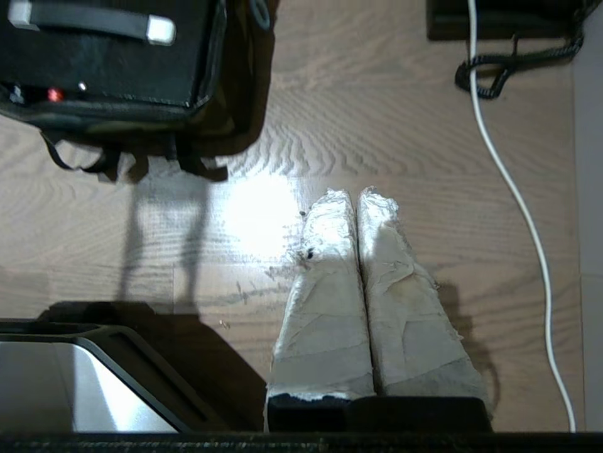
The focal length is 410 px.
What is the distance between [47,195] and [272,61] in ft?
1.315

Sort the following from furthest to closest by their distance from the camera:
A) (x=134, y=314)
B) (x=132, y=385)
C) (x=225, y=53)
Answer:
(x=134, y=314)
(x=225, y=53)
(x=132, y=385)

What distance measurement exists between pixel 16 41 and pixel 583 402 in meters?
0.876

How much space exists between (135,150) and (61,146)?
0.380 ft

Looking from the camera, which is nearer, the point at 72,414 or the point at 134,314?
the point at 72,414

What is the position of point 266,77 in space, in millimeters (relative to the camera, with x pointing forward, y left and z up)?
(622, 54, 225)

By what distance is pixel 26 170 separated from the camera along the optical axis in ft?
2.101

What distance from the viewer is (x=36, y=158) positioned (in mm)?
640

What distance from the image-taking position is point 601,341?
0.516 metres

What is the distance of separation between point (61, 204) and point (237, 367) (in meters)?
0.366

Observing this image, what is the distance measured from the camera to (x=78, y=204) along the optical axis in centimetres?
63.2

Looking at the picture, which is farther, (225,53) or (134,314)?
(134,314)

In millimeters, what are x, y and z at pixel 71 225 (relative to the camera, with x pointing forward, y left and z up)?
(631, 350, 1)

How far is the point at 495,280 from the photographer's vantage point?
57.2 cm

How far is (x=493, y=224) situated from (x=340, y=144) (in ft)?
0.827

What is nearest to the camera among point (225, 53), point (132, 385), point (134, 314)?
point (132, 385)

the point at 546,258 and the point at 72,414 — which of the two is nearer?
the point at 72,414

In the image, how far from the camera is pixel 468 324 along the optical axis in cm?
57.4

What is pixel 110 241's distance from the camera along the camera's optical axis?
626mm

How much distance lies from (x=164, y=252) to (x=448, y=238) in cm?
42.3

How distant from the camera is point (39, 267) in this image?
632 millimetres

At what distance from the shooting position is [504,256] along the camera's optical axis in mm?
572

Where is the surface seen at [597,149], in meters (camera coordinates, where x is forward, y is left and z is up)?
(0.519, -0.393, 0.102)
